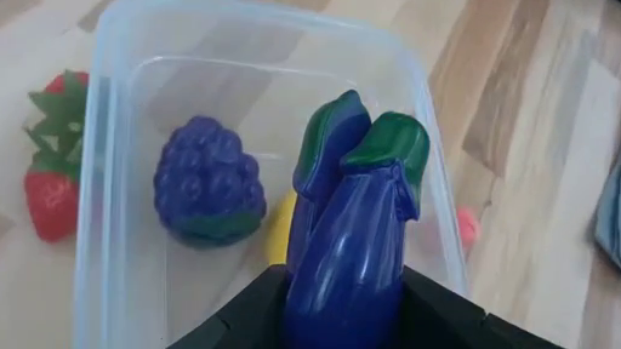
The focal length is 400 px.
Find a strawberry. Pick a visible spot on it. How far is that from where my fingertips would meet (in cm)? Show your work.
Where the fingertips would meet: pixel (338, 279), depth ~ 10.9 cm
Strawberry: pixel (51, 178), depth ~ 15.6 cm
Ahead = object depth - fingertip depth = 15.6 - 10.9 = 4.7 cm
Right of the fingertips ~ -11.0 cm
Down from the fingertips ~ -3.2 cm
Distance = sqrt(ahead**2 + right**2 + down**2) = sqrt(4.7**2 + (-11.0)**2 + (-3.2)**2) = 12.4 cm
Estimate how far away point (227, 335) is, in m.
0.07
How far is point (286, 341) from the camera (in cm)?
8.4
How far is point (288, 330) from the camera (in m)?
0.08
